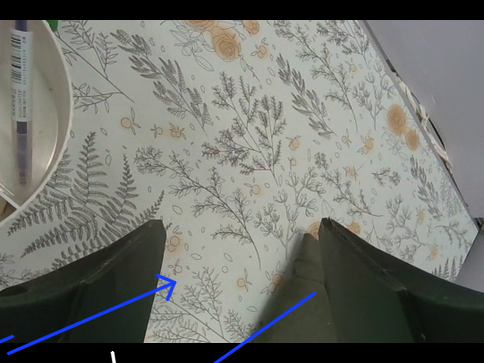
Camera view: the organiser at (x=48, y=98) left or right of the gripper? Left.
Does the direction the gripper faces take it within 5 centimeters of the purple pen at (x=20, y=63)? No.
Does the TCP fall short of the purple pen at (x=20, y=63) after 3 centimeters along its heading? Yes.
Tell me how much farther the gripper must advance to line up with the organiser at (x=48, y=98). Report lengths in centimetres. 7.6 centimeters.
